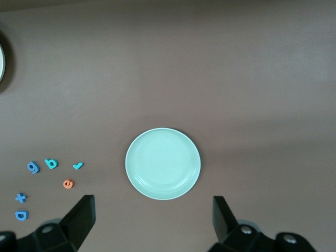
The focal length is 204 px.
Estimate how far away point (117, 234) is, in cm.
60.0
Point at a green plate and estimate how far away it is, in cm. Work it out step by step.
Position in the image: (162, 164)
Endpoints: (136, 137), (189, 190)
Apparent size = √((189 - 136)² + (190 - 137)²) = 75 px
Actual size ≈ 19.9 cm
Depth = focal length × actual size / apparent size = 204 × 19.9 / 75 = 54.1 cm
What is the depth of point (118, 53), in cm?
51.6
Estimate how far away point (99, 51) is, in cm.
51.7
